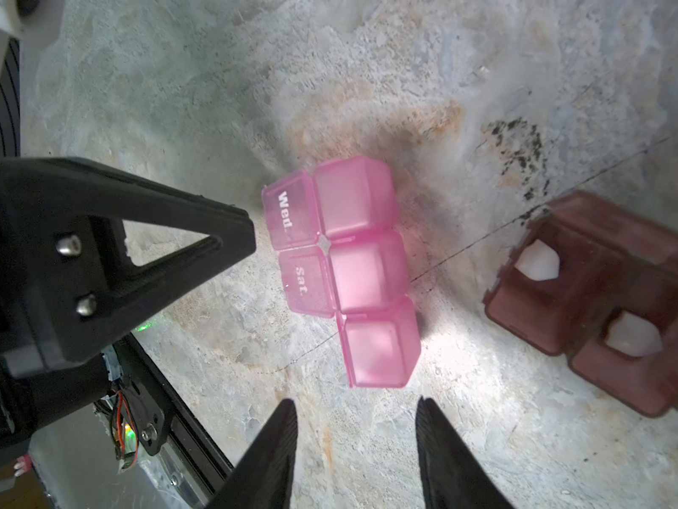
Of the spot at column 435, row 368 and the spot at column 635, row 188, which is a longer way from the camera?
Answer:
the spot at column 435, row 368
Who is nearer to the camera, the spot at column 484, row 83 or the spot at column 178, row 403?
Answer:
the spot at column 484, row 83
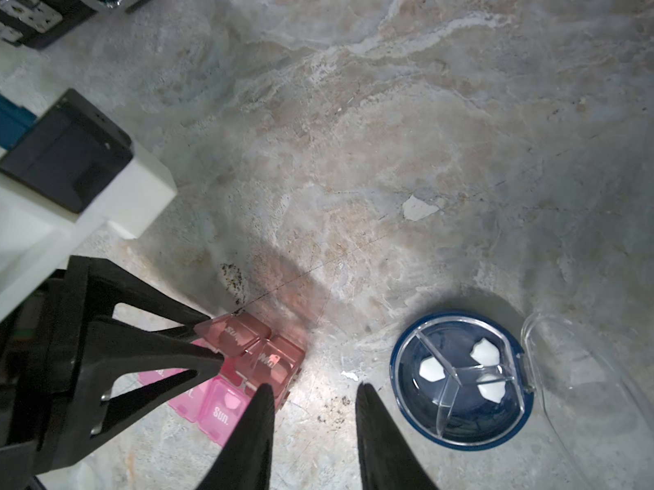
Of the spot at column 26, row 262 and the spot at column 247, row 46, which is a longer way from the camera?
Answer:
the spot at column 247, row 46
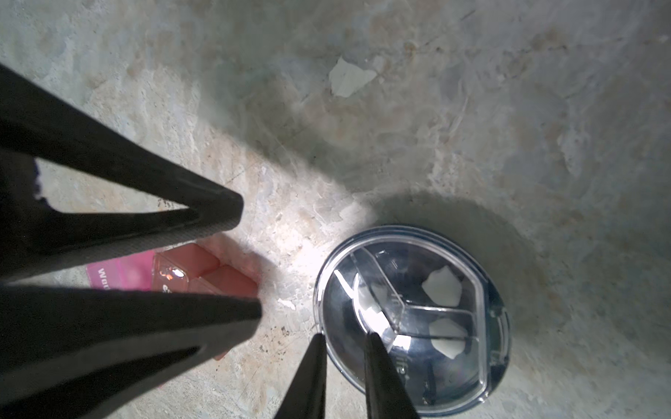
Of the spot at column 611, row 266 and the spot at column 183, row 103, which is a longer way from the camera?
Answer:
the spot at column 183, row 103
